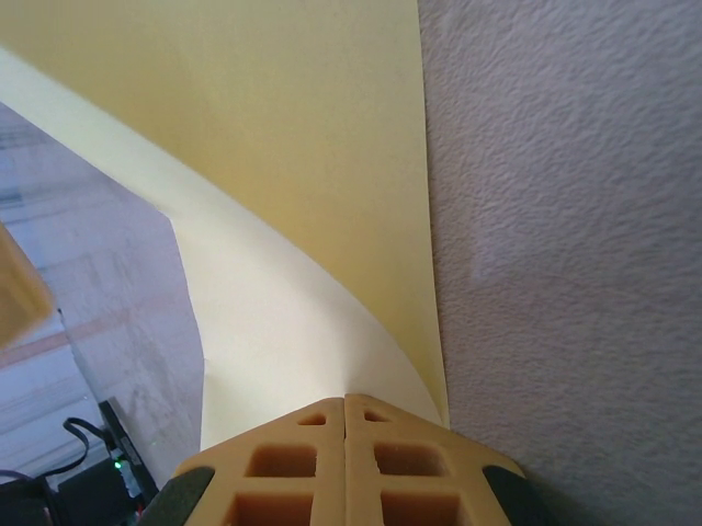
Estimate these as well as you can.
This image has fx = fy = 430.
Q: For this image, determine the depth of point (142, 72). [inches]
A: 4.3 inches
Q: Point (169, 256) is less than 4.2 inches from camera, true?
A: nope
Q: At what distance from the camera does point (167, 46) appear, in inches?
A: 3.8 inches
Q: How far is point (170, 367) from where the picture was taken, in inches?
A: 8.2 inches
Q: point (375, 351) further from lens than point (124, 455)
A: nope
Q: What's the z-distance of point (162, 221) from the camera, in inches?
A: 5.8 inches
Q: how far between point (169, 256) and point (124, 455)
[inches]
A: 15.0 inches
